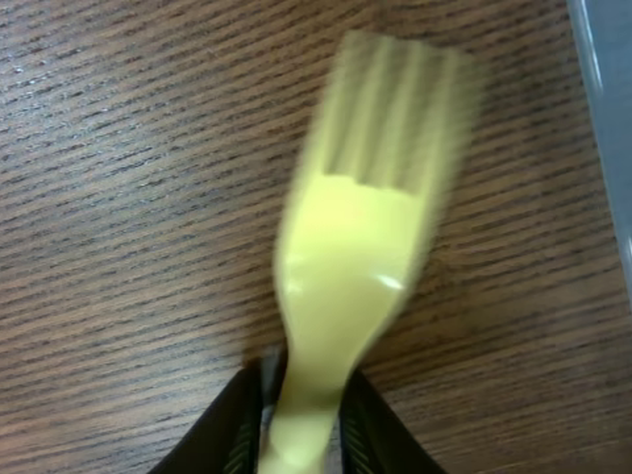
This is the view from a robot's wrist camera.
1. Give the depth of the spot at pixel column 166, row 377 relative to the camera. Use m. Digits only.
0.096
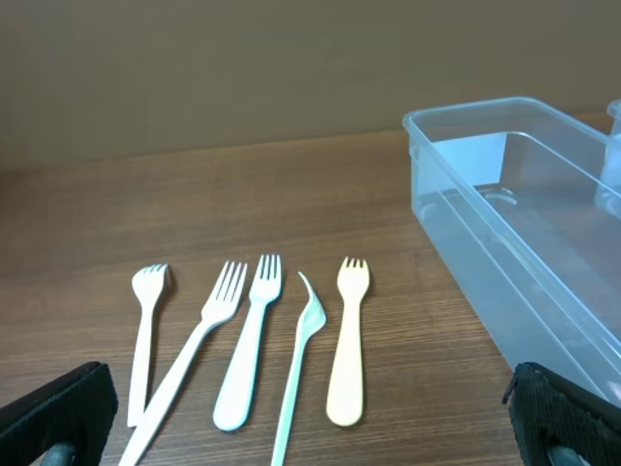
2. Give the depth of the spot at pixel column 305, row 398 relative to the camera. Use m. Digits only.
0.272
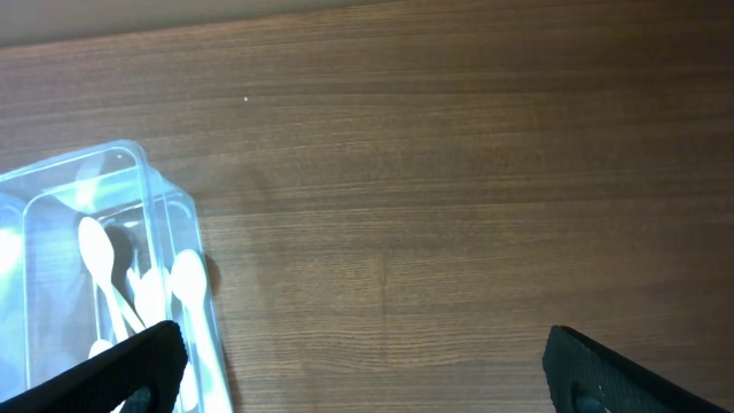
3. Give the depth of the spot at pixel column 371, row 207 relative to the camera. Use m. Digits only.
0.361
